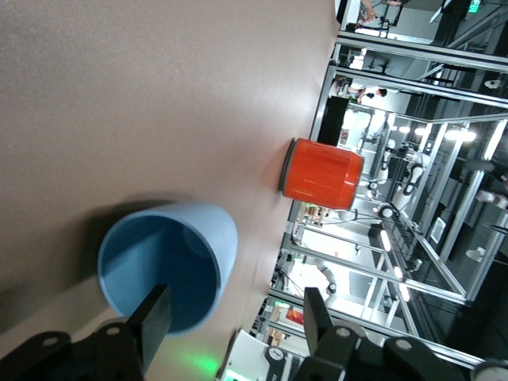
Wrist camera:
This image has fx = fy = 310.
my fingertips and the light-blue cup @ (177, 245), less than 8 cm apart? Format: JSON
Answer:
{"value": false}
